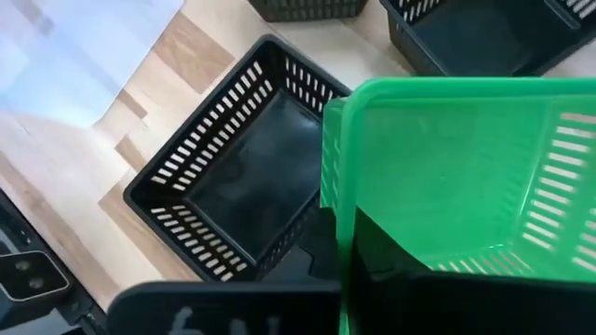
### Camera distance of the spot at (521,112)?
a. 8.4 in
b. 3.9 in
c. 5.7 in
c

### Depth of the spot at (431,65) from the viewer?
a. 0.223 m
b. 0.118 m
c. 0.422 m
a

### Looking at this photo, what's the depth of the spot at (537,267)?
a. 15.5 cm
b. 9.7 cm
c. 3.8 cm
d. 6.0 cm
a

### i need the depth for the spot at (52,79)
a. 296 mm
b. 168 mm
a

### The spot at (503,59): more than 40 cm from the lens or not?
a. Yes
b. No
b

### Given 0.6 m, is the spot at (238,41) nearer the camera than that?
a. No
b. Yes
b

